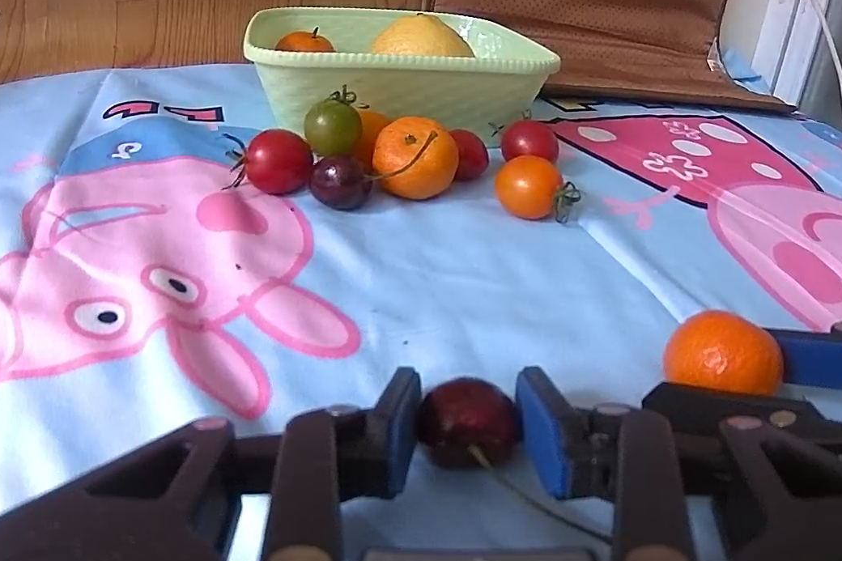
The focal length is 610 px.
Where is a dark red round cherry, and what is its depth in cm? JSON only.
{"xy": [469, 421], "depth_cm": 13.8}
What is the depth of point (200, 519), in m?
0.068
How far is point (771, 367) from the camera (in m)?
0.160
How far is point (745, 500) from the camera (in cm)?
7.3
